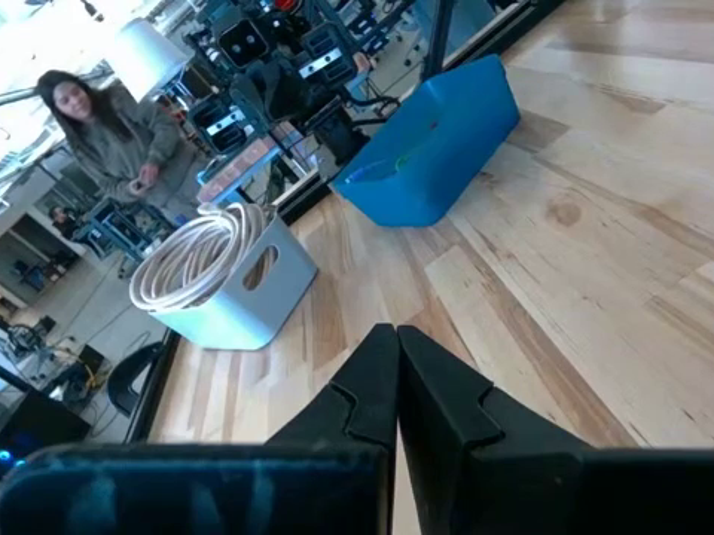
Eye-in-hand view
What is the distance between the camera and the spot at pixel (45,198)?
Around 452.9 cm.

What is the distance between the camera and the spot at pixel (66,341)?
Around 450.2 cm.

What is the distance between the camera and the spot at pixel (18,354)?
Around 412.1 cm.

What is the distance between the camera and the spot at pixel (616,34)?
Around 49.7 cm.

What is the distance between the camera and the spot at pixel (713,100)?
Around 33.5 cm.

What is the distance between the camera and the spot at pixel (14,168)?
Around 433.0 cm.

